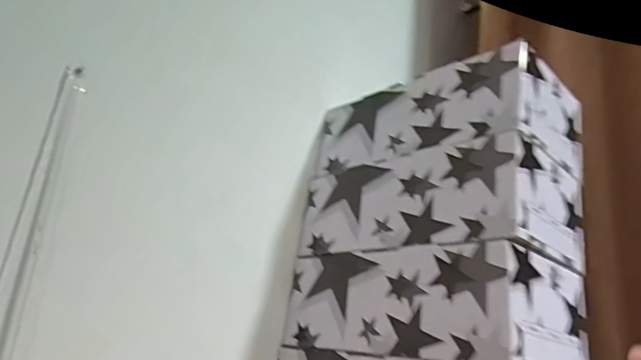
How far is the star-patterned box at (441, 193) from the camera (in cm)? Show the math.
Edge pixels: (310, 187), (577, 204)
Real span ≈ 29.8 cm
Span in the image = sqrt((577 - 310)^2 + (204 - 187)^2) = 268 px
Focal length ≈ 490 px
Depth = focal length * real span / span in the image = 490 * 29.8 / 268 = 54.5 cm
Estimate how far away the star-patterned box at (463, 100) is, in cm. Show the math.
Edge pixels: (325, 116), (580, 119)
Real span ≈ 30.1 cm
Span in the image = sqrt((580 - 325)^2 + (119 - 116)^2) = 255 px
Depth = focal length * real span / span in the image = 490 * 30.1 / 255 = 57.8 cm
